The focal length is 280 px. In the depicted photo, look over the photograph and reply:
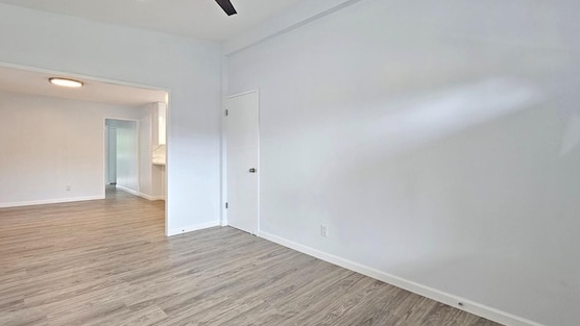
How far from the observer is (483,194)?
7.01ft

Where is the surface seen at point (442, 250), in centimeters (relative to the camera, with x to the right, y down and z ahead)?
(120, 69, 234)

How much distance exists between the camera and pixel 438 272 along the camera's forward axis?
93.3 inches

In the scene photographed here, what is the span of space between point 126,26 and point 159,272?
9.92 feet

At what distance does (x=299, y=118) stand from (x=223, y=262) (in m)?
1.83

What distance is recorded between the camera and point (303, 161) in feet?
10.9

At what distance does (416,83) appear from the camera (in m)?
2.43

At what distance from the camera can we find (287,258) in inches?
125

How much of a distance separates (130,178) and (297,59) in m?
6.74

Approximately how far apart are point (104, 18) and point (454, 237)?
14.0ft

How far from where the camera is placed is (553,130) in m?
1.87

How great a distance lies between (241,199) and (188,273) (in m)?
1.58

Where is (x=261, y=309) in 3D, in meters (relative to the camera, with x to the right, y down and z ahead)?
(-0.23, 1.11, 2.16)

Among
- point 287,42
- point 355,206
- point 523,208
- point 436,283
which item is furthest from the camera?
point 287,42

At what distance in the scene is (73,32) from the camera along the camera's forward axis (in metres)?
3.10

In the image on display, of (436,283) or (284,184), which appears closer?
(436,283)

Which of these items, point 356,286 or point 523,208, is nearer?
point 523,208

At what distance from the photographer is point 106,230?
4037 millimetres

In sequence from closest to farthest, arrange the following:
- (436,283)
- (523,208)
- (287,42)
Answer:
(523,208)
(436,283)
(287,42)

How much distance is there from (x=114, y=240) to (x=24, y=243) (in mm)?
1066

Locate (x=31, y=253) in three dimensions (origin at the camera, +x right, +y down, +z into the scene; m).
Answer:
(-2.97, 1.04, 3.08)

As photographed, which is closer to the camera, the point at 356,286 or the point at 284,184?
the point at 356,286

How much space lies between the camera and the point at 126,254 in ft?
10.3
